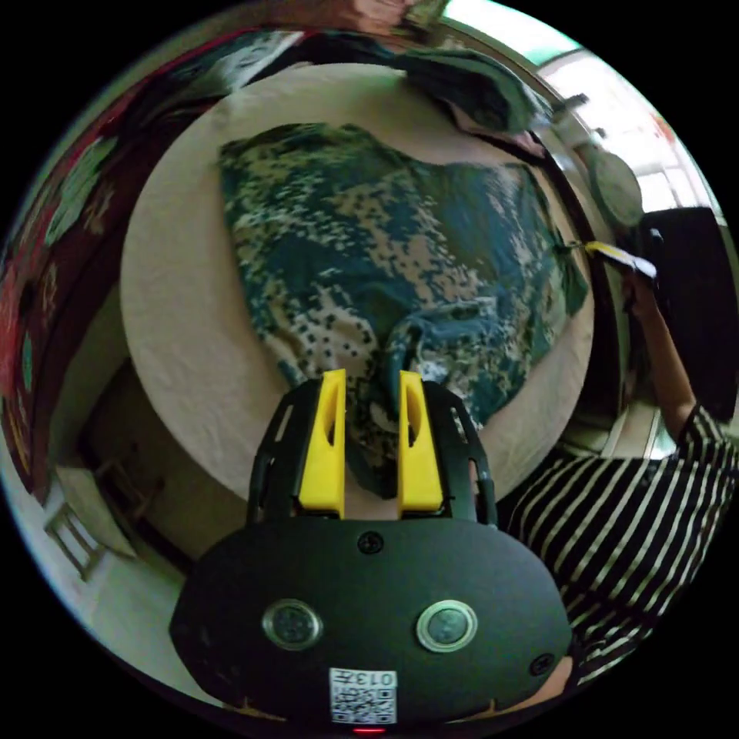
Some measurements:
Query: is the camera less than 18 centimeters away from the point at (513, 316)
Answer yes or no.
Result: No.
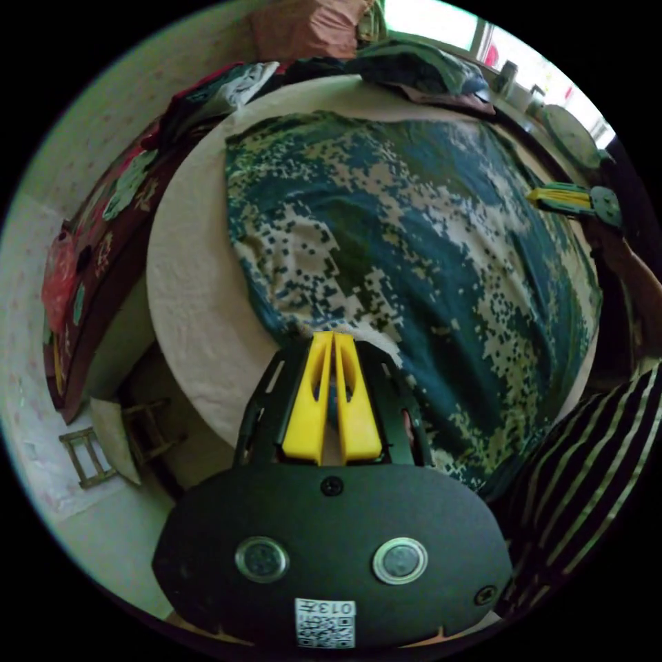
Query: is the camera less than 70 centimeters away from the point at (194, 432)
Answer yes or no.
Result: No.
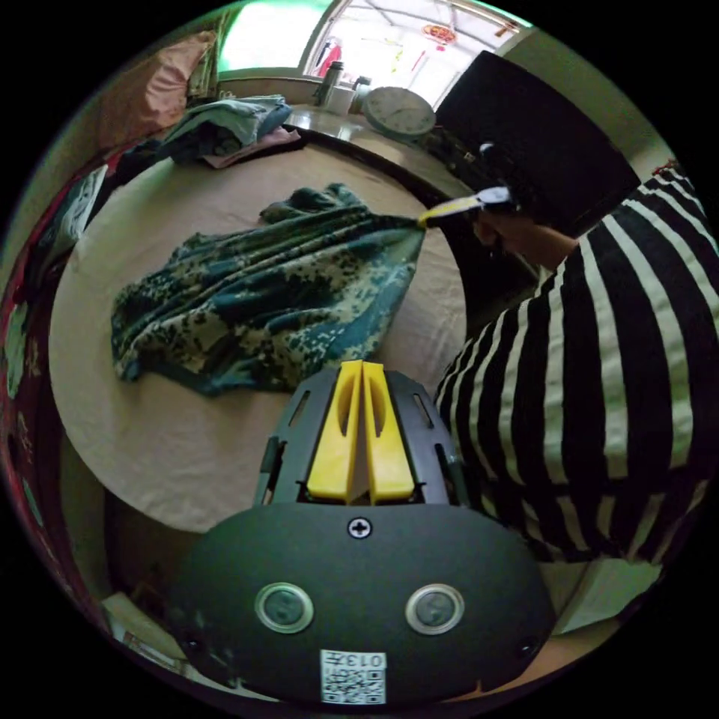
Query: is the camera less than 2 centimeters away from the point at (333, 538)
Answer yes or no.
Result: No.
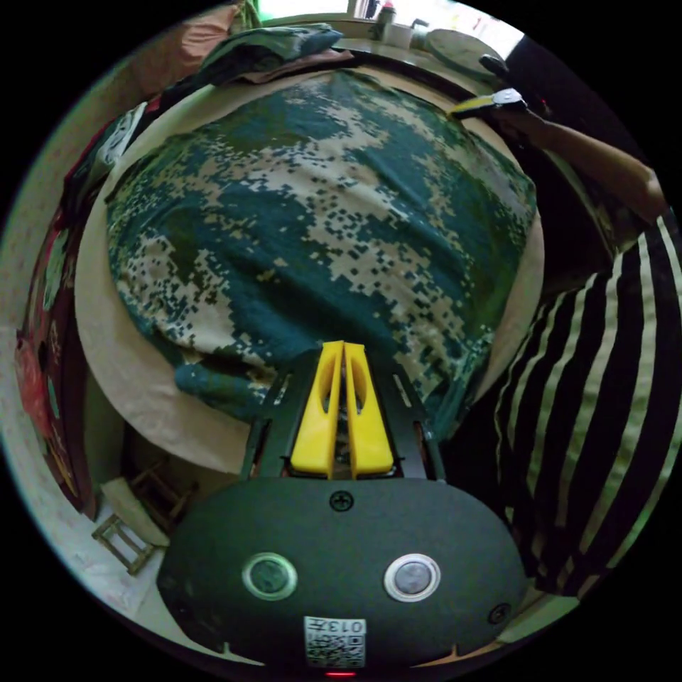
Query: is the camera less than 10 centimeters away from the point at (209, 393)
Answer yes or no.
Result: No.
